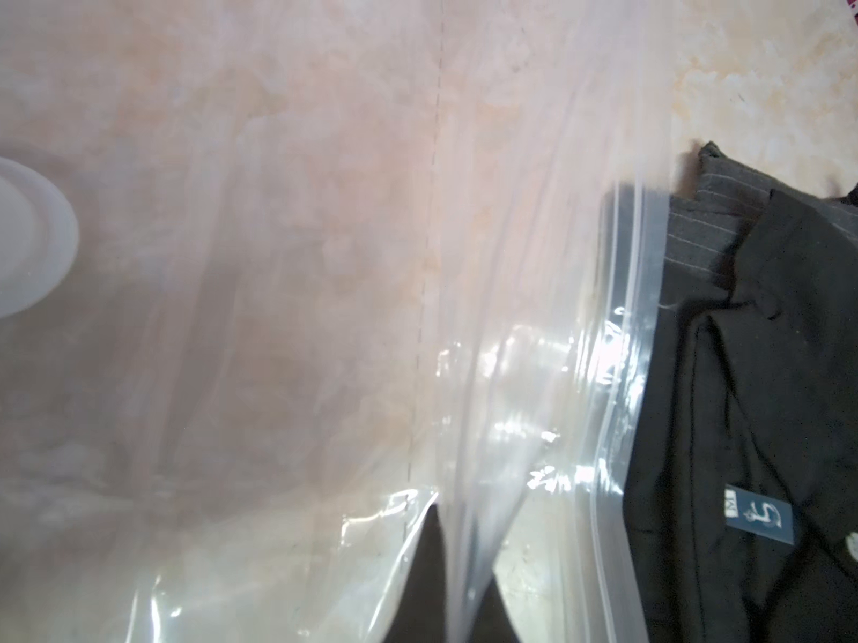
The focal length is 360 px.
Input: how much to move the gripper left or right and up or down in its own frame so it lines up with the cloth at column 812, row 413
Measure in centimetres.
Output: Right by 19.0 centimetres and down by 3.8 centimetres.
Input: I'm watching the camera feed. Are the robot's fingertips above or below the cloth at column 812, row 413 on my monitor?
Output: Below.
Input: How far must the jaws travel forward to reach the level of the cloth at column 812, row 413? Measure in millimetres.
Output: ~82 millimetres.
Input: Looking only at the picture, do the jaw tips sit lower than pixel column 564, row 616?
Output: No.
